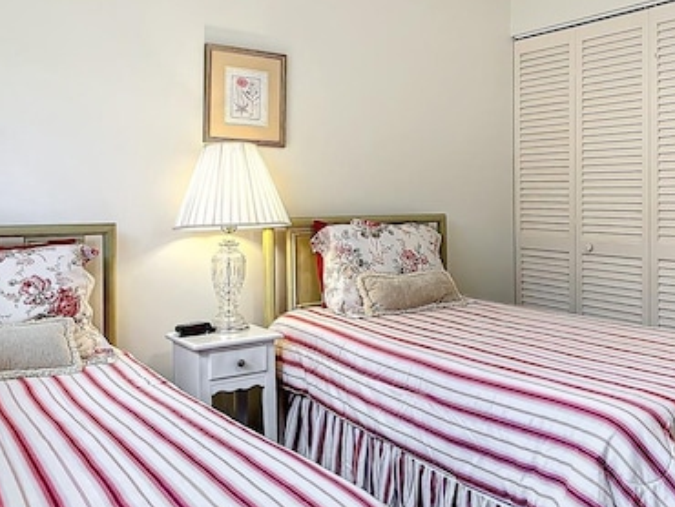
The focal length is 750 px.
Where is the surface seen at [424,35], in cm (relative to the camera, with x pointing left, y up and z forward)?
(-44, 112, 373)

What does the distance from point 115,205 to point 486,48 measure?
2146 millimetres

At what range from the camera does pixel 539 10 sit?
3858mm

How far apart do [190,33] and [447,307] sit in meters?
1.59

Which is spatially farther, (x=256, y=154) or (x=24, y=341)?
(x=256, y=154)

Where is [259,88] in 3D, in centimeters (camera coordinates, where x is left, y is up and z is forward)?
(34, 72, 326)

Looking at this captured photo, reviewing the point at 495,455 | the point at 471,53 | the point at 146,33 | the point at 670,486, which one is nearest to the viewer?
the point at 670,486

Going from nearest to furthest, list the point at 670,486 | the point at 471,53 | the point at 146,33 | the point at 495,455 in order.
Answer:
1. the point at 670,486
2. the point at 495,455
3. the point at 146,33
4. the point at 471,53

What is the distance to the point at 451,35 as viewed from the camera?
3818 millimetres

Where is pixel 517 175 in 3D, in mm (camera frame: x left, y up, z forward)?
(-1010, 435, 4095)

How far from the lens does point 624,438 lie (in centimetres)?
174

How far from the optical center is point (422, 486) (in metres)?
2.30

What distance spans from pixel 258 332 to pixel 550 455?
1394 millimetres

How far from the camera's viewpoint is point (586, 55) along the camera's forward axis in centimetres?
363

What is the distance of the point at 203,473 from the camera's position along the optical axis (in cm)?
148

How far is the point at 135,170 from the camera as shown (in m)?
3.02

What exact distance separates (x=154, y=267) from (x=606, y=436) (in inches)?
76.8

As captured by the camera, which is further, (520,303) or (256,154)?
(520,303)

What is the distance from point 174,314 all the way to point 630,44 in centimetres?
244

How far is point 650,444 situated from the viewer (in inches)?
68.0

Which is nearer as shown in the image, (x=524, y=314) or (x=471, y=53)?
(x=524, y=314)

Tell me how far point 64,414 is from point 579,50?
2.96m

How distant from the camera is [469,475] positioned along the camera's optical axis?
2.09 m
